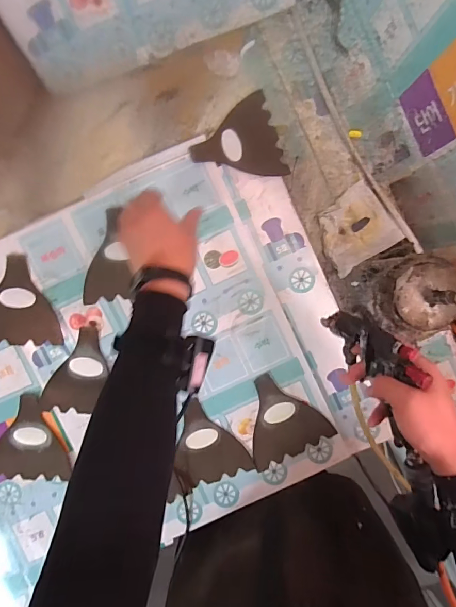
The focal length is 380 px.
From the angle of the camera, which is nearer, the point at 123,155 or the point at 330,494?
the point at 123,155

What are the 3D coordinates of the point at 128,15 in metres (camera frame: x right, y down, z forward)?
(-0.131, -0.380, 0.503)

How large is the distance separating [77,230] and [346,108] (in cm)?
43.4

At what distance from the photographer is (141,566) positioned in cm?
31.6

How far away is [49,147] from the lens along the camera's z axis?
21.56 inches

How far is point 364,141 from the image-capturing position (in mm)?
562

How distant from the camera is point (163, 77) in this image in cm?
56.7

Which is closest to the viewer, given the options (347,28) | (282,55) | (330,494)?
(347,28)

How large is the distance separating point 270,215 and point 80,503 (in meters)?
0.44

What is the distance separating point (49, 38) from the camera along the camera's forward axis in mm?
483

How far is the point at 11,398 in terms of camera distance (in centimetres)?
57.6

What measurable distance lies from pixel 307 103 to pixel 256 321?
0.34m

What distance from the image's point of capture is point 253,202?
57.5cm

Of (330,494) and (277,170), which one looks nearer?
(277,170)

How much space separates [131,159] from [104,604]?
1.728 ft

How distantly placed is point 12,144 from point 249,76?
0.36 metres

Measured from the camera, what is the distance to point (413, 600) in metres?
0.45

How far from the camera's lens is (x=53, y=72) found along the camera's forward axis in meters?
0.53

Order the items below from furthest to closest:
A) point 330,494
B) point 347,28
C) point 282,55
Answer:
1. point 330,494
2. point 282,55
3. point 347,28

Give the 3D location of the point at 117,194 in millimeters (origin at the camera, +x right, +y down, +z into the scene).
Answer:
(-161, -159, 558)

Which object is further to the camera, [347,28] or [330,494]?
[330,494]

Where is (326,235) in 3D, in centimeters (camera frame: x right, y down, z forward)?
(15.0, -10.3, 58.0)

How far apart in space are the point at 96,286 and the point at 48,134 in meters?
0.23
